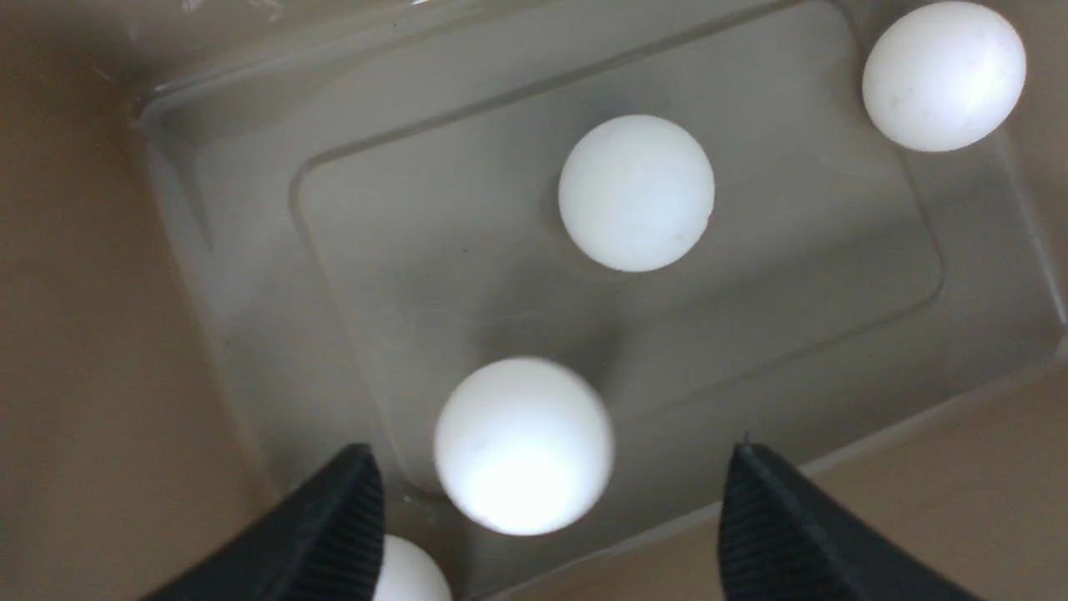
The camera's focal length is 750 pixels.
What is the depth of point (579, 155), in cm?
19.1
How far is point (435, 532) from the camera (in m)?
0.206
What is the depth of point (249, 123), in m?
0.205
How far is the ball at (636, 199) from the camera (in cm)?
18.8
